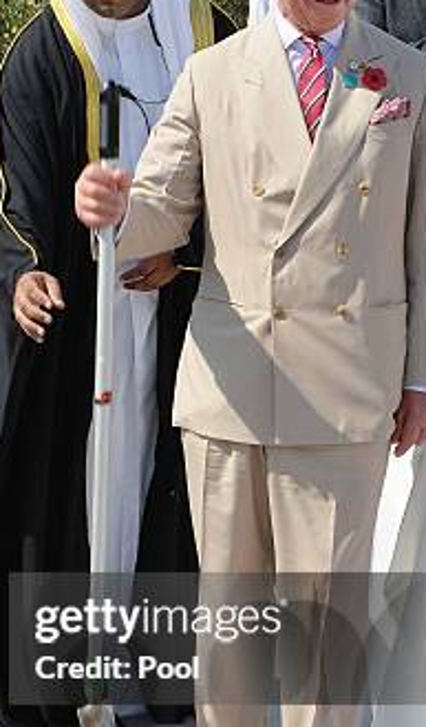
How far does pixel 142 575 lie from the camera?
194 inches

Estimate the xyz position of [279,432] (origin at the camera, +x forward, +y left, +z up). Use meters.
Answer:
(3.92, -0.13, -0.14)

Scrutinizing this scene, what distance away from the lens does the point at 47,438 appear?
4.75 meters

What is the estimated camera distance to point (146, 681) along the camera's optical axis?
16.4 feet

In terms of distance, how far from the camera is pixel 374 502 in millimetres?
4015

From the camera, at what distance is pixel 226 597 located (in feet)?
13.4

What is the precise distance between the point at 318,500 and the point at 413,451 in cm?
50

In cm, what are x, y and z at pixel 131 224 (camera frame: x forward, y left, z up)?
(394, 17, 28)

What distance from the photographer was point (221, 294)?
4003mm

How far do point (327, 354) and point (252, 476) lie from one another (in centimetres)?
31

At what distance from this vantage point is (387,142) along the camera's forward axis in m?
3.89

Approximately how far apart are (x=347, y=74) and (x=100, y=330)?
28.2 inches

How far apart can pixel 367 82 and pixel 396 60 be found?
0.10m

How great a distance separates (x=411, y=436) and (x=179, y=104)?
2.75 feet

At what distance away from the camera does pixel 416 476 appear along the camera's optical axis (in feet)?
14.2

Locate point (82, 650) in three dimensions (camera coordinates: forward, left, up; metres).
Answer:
(4.88, 0.33, -0.72)

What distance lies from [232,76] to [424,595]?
1.25 metres

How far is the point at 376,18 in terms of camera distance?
17.3 ft

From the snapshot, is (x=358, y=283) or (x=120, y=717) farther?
(x=120, y=717)

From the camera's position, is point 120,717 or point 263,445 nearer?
point 263,445

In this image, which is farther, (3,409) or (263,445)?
(3,409)
